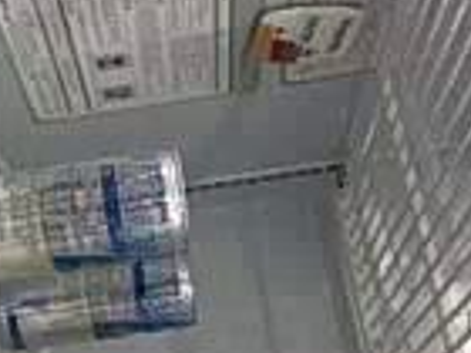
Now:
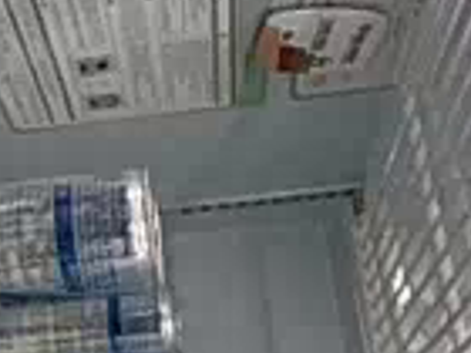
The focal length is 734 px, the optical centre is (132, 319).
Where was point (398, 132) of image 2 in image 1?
[377, 111]
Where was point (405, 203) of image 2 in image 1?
[385, 174]
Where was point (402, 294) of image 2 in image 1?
[384, 255]
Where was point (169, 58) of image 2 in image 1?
[177, 54]
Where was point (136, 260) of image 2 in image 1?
[172, 226]
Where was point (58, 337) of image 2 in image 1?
[90, 302]
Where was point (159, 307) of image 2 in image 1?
[178, 272]
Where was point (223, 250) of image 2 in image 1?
[221, 225]
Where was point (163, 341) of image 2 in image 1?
[182, 302]
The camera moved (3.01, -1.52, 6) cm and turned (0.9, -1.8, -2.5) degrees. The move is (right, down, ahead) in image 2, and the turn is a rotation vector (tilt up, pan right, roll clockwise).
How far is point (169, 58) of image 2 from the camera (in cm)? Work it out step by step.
Match in image 1: (177, 54)
Lens distortion: small
Corrected for the turn = (177, 54) rotated by (-0.9, 1.8, 2.5) degrees = (211, 69)
Parallax in x = 211 − 169 = 42 px
Pixels from centre = 211 − 132 = 79 px
Depth = (focal length × move right − pixels from centre × move ahead) ÷ parallax = (734 × 3.01 − 79 × 6) ÷ 42 = (2209.34 − 474) ÷ 42 = 1735.34 ÷ 42 = 41.3 cm
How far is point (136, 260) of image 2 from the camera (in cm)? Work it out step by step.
Match in image 1: (172, 226)
Lens distortion: small
Corrected for the turn = (172, 226) rotated by (-0.9, 1.8, 2.5) degrees = (199, 240)
Parallax in x = 199 − 136 = 63 px
Pixels from centre = 199 − 132 = 67 px
Depth = (focal length × move right − pixels from centre × move ahead) ÷ parallax = (734 × 3.01 − 67 × 6) ÷ 63 = (2209.34 − 402) ÷ 63 = 1807.34 ÷ 63 = 28.7 cm
